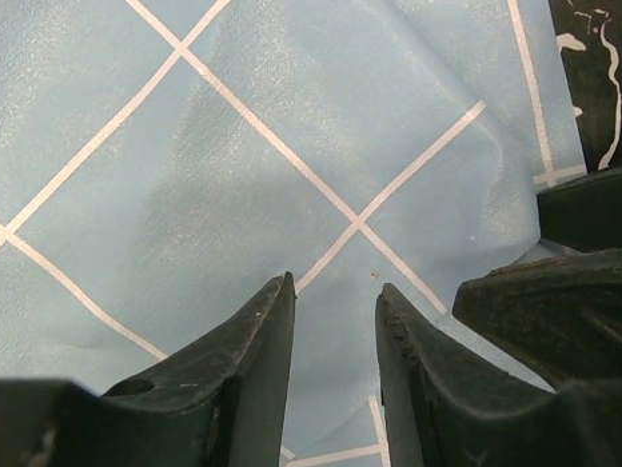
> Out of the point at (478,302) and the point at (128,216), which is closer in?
point at (478,302)
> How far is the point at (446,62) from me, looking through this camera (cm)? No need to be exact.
18
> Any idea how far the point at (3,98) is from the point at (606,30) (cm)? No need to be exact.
20
